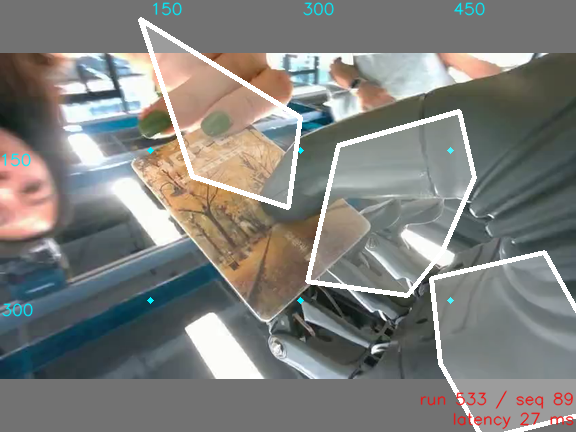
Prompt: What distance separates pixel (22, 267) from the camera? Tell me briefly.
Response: Its depth is about 5.3 ft.

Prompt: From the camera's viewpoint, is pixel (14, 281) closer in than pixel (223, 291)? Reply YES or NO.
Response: YES

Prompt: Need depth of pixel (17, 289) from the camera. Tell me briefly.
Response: Roughly 5.1 ft from the viewpoint.

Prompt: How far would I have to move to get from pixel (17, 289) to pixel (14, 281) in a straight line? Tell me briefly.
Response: 0.2 ft

